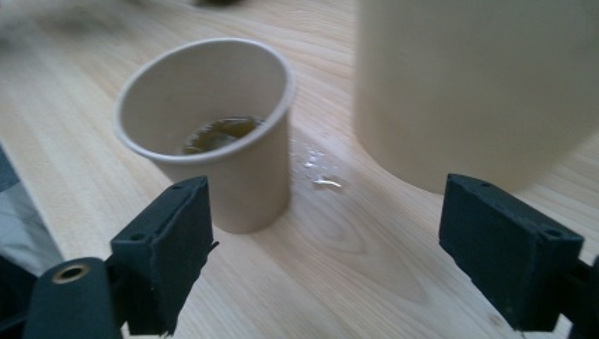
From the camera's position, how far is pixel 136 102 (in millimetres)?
132

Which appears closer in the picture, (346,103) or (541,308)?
(541,308)

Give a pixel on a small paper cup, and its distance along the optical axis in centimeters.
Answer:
(212, 133), 17.0 centimeters

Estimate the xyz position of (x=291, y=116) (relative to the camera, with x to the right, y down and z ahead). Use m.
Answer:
(-0.005, -0.039, 0.227)

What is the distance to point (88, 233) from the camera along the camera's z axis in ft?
0.596

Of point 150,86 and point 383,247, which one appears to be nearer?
point 150,86

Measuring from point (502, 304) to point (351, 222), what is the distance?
0.108m

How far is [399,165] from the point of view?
0.180 meters

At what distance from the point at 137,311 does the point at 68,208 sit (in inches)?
6.91

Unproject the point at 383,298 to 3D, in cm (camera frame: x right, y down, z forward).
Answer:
(4.1, 6.3, 14.9)

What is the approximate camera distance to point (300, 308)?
0.149 meters

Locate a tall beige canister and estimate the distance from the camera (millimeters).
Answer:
(481, 85), 117 millimeters

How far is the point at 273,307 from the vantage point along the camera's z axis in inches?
5.91

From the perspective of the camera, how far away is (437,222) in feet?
0.557

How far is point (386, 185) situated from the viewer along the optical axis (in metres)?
0.186

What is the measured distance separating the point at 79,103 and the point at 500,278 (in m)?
0.308

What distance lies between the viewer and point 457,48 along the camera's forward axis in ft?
0.367

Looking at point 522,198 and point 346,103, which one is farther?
point 346,103

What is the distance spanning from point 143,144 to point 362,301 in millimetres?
124
